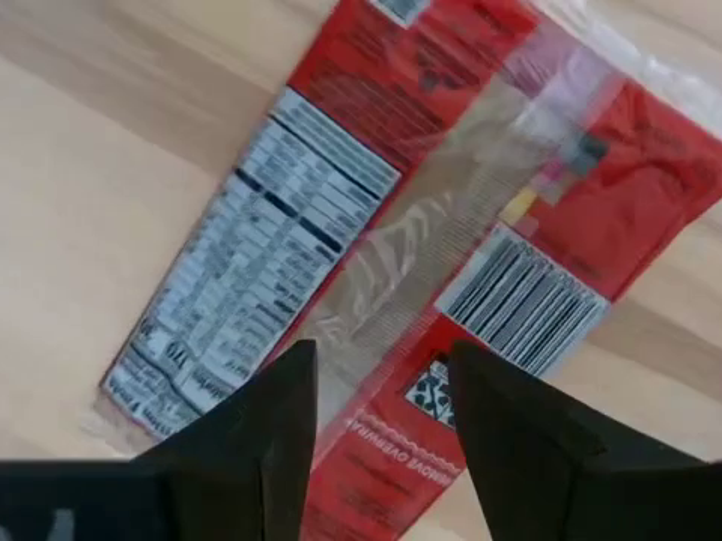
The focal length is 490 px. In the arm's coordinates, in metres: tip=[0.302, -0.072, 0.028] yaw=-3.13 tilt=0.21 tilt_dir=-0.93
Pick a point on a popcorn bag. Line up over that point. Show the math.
Popcorn bag: pixel (485, 160)
Going straight down, the gripper lands at: (393, 315)
Error right in the picture ≈ 0.024 m
Error up in the picture ≈ 0.044 m
Picture right, in the arm's axes = (cos(yaw), sin(yaw)) = (cos(-3.13), sin(-3.13)) = (-1.000, -0.012)
Picture up, in the arm's axes = (-sin(yaw), cos(yaw)) = (0.012, -1.000)
Move = error right × picture right + error up × picture up = 0.024 × (-1.000, -0.012) + 0.044 × (0.012, -1.000) = (-0.023, -0.044) m
New position = tip + move = (0.302, -0.072) + (-0.023, -0.044) = (0.279, -0.116) m
Distance to move = √((-0.023)² + (-0.044)²) = 0.050 m
Lined up to begin with (within 0.02 m)? 0.050 ≥ 0.02, so no
